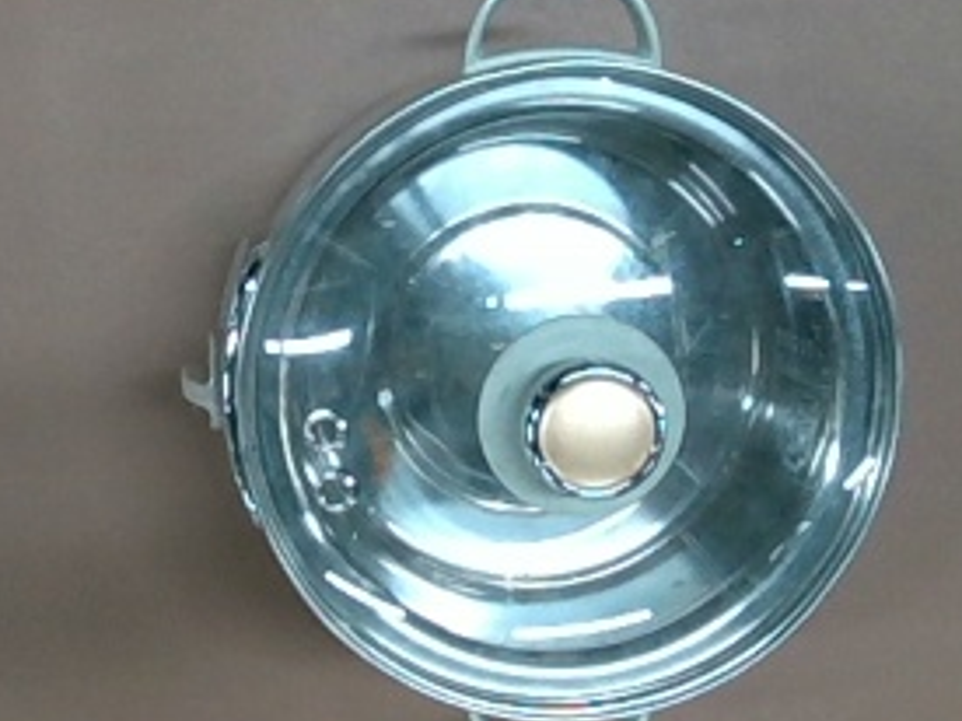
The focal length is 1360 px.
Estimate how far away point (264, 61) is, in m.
0.598
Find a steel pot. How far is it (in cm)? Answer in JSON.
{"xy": [564, 418], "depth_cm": 44.0}
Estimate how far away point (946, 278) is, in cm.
62.0
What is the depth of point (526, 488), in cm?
45.5
